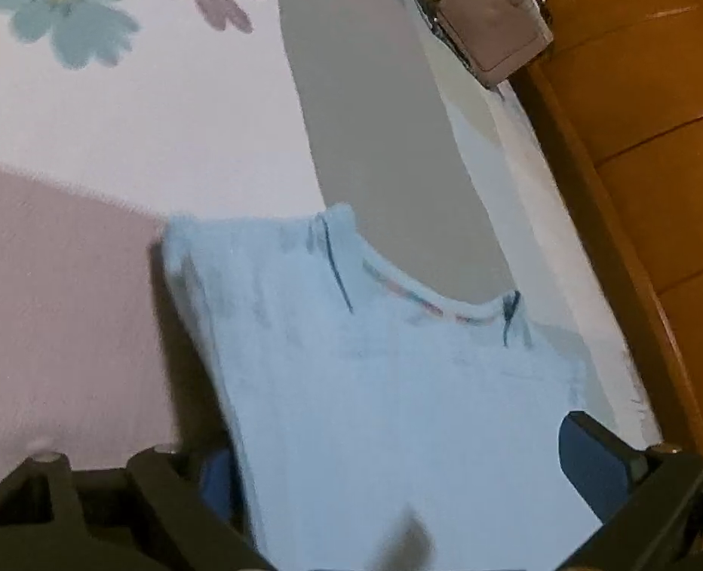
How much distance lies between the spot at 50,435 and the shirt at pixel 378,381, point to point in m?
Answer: 0.129 m
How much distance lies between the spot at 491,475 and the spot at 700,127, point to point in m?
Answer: 0.891 m
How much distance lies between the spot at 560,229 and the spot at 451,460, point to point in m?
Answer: 0.587 m
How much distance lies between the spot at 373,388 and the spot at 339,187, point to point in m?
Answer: 0.105 m
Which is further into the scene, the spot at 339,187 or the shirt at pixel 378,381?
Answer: the spot at 339,187
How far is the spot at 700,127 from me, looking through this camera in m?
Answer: 0.838 m
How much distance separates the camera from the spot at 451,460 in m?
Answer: 0.225 m
